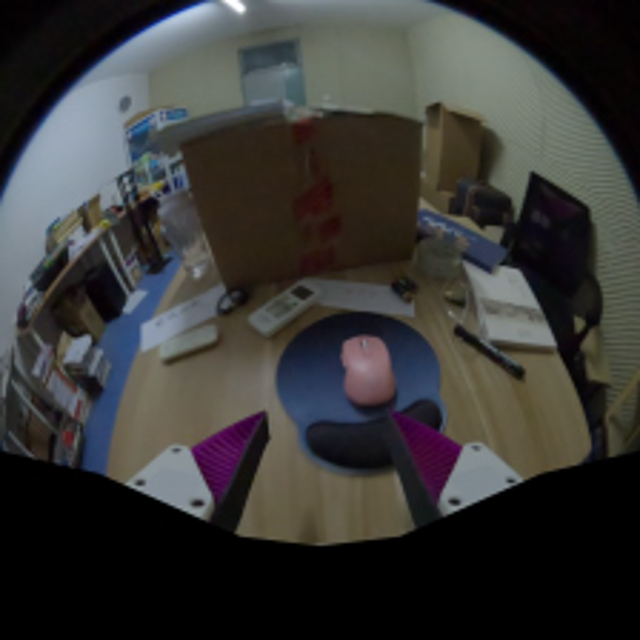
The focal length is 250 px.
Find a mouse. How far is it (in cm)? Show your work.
Location: (370, 381)
Edge pixels: (348, 372), (391, 368)
Size in pixels = sqrt((391 - 348)**2 + (372 - 368)**2) = 43 px
Physical size ~ 5.2 cm
Depth = focal length * physical size / size in pixels = 250 * 5.2 / 43 = 30.2 cm
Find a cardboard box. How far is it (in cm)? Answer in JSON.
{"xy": [275, 198], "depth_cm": 37.6}
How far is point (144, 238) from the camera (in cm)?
196.3
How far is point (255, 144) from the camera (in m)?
0.30
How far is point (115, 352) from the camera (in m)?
1.39
